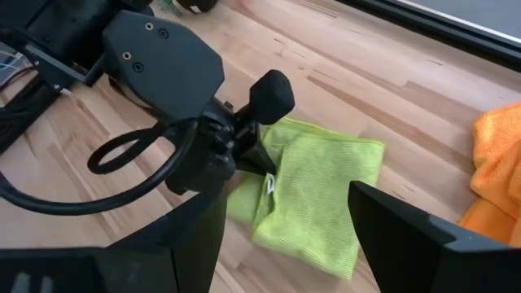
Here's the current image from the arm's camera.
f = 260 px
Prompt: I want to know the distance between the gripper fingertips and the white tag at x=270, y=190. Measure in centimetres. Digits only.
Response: 22.5

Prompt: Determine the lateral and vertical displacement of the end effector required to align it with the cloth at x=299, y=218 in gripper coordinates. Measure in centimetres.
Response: right: 2.9; down: 13.6

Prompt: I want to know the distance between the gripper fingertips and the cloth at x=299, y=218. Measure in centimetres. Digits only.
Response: 22.0

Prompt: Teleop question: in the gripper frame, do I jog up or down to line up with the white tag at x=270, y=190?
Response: down

